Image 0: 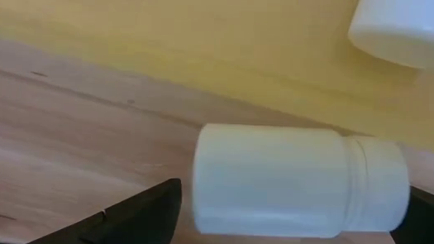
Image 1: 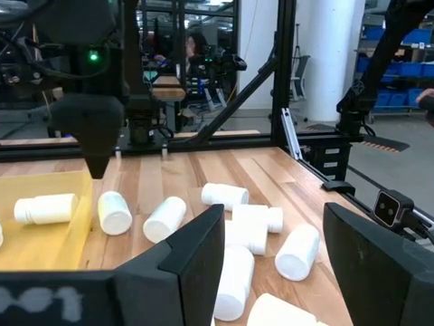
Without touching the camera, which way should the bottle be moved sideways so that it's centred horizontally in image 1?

Right

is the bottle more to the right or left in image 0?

Right

